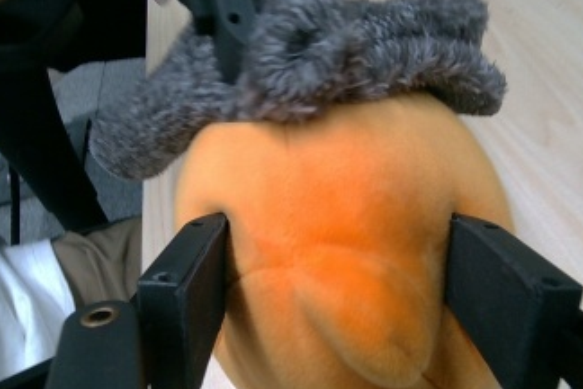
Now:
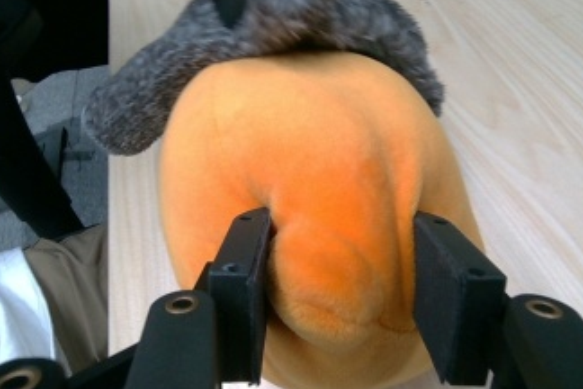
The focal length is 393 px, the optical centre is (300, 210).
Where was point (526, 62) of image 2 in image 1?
[581, 76]
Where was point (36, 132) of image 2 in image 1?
[64, 123]
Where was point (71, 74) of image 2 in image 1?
[98, 66]
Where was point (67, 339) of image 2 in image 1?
hidden
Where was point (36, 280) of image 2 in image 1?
[64, 274]
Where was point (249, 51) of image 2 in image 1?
moved
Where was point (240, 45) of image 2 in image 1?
moved
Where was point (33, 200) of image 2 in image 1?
[60, 192]
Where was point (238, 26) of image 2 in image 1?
moved
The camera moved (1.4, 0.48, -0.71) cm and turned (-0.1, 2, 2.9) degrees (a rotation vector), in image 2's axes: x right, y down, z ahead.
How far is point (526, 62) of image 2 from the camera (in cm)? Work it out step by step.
In image 1: (581, 76)
Lens distortion: small
With the camera's turn undone = (581, 76) rotated by (0.1, -2, -2.9) degrees = (554, 65)
Shift in x = 554 - 526 = 28 px
Pixels from centre = 554 - 300 = 254 px
Depth = (focal length * move right - pixels from centre * move ahead) / shift = (393 * 1.4 - 254 * (-0.71)) / 28 = (550.2 - (-180.34)) / 28 = 730.54 / 28 = 26.1 cm
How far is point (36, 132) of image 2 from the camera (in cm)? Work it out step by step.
In image 1: (64, 123)
Lens distortion: small
With the camera's turn undone = (64, 123) rotated by (0.1, -2, -2.9) degrees = (41, 133)
Shift in x = 41 - 36 = 5 px, too small to triangulate
Depth ≈ 137.8 cm
